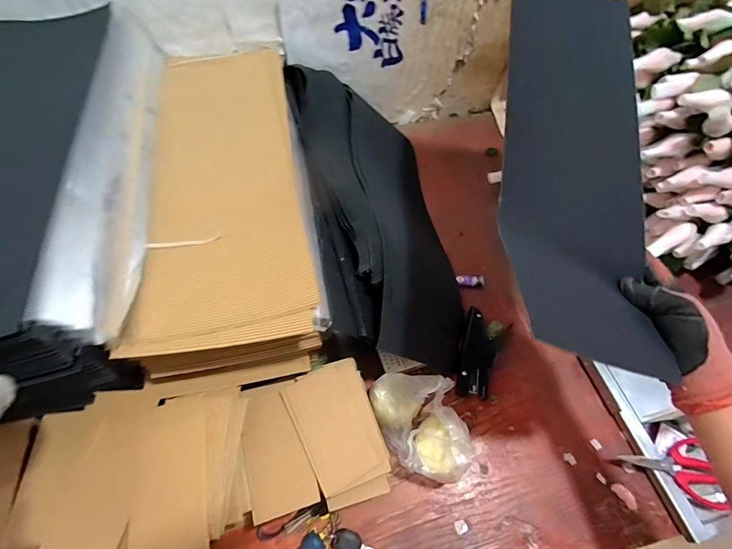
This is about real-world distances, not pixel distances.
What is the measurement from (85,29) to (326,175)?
486 mm

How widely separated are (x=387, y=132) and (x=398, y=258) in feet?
1.30

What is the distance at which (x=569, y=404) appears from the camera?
58.6cm

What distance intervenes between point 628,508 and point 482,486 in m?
0.20

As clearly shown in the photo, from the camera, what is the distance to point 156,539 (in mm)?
374

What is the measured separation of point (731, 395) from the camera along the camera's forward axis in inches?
13.22

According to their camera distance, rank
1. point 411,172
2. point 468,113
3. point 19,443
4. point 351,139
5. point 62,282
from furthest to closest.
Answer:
point 468,113 > point 411,172 > point 351,139 > point 19,443 > point 62,282

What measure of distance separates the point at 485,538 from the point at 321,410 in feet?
0.93

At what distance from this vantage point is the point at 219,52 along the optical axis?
0.72 m

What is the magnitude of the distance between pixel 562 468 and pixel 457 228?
461 mm

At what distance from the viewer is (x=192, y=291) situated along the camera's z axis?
0.43 metres

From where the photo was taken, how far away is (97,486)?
0.41 m

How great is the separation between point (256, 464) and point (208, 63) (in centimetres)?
72.1

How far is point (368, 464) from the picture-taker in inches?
17.87

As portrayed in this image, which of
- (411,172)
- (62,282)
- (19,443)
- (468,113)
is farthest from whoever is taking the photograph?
(468,113)

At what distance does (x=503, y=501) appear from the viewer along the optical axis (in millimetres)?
519

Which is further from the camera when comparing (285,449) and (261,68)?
(261,68)

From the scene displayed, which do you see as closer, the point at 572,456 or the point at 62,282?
the point at 62,282

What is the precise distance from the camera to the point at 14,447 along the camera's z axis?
1.465 ft

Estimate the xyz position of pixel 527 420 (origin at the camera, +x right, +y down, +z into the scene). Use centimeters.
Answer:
(25.3, 22.8, 57.2)

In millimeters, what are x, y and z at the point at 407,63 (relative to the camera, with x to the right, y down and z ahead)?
(95, -484, 836)

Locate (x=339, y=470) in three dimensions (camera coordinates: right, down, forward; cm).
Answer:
(-3.3, 24.1, 44.9)

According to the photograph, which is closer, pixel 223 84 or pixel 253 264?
pixel 253 264
